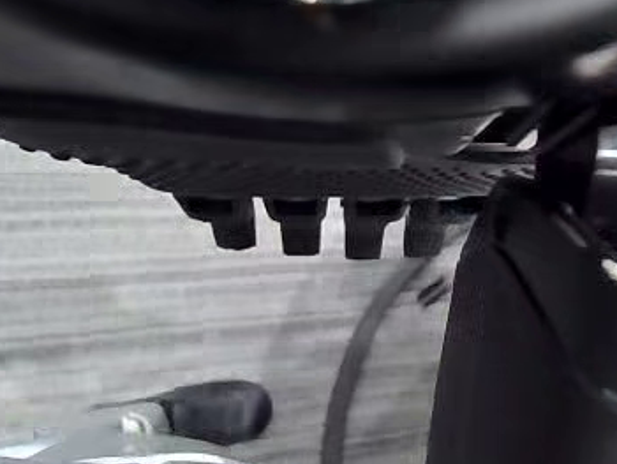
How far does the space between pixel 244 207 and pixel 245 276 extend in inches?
19.77

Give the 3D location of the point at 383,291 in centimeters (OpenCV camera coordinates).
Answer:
(9.2, 7.5, 63.3)

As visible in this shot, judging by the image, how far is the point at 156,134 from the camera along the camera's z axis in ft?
0.210

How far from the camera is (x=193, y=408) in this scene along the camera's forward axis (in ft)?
1.730

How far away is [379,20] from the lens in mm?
48

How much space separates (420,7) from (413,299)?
0.613m

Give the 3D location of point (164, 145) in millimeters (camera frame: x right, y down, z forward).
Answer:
(-17, -10, 67)

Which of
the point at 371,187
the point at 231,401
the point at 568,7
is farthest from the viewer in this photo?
the point at 231,401

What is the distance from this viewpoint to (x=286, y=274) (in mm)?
617

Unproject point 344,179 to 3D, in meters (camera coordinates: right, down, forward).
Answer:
(0.005, -0.007, 0.075)

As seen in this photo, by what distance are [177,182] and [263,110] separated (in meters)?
0.034

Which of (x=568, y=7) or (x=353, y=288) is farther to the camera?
(x=353, y=288)

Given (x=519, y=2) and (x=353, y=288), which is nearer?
(x=519, y=2)

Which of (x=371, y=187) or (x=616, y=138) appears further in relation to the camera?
(x=371, y=187)

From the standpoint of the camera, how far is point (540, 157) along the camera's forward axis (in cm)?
5.8

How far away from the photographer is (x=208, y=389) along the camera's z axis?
21.50 inches

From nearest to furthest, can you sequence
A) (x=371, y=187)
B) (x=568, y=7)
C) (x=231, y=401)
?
1. (x=568, y=7)
2. (x=371, y=187)
3. (x=231, y=401)

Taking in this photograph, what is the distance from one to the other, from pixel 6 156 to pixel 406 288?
0.474 m

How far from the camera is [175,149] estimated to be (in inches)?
2.63

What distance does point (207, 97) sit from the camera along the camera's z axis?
5.7cm

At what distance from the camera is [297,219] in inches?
4.75

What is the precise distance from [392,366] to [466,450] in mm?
576

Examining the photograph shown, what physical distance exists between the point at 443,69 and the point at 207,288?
56.8 cm
